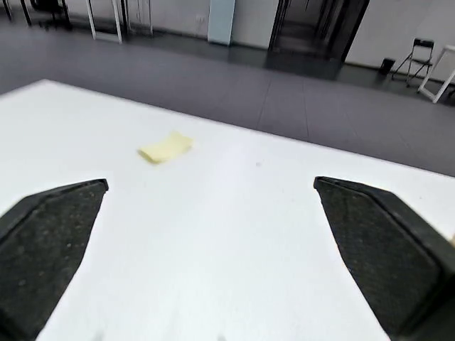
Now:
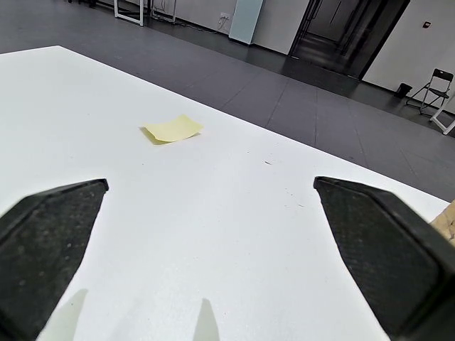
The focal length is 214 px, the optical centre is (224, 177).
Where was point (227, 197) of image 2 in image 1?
[226, 204]
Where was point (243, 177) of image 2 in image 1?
[238, 181]
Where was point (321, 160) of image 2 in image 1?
[310, 152]
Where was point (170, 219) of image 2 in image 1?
[176, 232]
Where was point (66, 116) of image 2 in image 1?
[66, 150]
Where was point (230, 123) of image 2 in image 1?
[220, 131]
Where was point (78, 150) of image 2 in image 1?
hidden
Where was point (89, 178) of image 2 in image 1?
hidden
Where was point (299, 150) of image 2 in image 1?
[288, 147]
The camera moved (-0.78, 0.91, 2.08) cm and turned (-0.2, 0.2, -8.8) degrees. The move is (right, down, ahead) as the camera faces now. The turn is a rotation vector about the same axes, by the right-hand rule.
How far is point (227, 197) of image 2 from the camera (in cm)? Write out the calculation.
In image 1: (226, 204)
Lens distortion: small
Without the rotation = (226, 204) rotated by (0.2, -0.2, 8.8) degrees = (221, 203)
Parallax in x = 221 − 227 = -6 px, too small to triangulate
Depth ≈ 26.0 cm
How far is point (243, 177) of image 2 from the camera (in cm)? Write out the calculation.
In image 1: (238, 181)
Lens distortion: small
Without the rotation = (238, 181) rotated by (0.2, -0.2, 8.8) degrees = (237, 182)
Parallax in x = 237 − 243 = -6 px, too small to triangulate
Depth ≈ 30.0 cm
